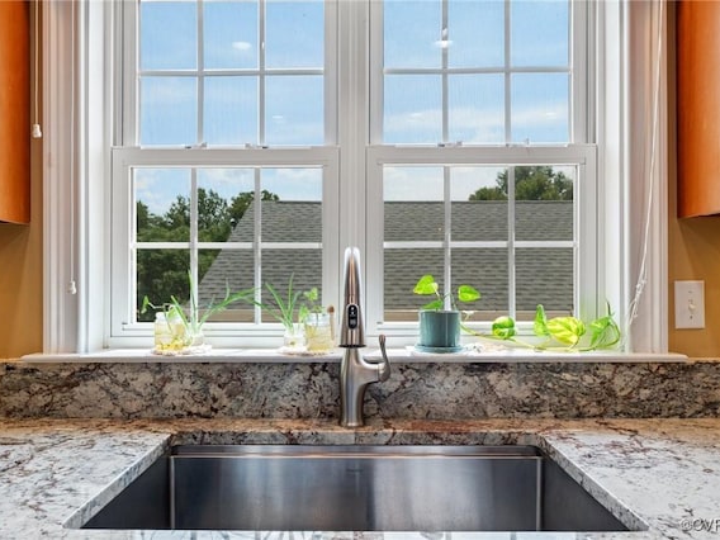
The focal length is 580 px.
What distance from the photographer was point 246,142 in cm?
162

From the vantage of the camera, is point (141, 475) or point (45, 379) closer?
point (141, 475)

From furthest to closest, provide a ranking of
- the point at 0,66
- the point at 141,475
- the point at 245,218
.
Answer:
the point at 245,218 > the point at 0,66 > the point at 141,475

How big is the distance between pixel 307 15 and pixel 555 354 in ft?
3.70

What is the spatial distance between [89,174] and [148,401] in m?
0.60

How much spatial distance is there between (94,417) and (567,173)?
1381 mm

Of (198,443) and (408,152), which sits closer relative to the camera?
(198,443)

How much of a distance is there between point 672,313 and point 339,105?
1010 millimetres

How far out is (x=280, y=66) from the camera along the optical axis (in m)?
1.63

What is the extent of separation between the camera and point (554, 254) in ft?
5.31

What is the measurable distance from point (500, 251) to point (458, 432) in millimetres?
557

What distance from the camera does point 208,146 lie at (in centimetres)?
162

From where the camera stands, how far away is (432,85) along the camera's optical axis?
162 cm

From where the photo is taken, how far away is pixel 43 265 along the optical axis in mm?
1446

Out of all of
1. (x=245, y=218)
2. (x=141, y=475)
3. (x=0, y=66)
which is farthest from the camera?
(x=245, y=218)

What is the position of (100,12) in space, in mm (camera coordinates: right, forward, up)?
(-703, 1573, 700)

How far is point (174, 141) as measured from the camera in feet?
5.35

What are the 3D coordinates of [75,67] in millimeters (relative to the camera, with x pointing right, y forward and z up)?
(-715, 1455, 508)

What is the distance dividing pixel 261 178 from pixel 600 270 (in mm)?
960

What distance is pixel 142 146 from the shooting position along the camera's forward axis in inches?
64.1

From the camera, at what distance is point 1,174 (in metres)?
1.34

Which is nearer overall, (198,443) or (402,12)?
(198,443)

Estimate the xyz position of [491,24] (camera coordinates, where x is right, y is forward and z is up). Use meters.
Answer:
(0.37, 1.63, 0.68)
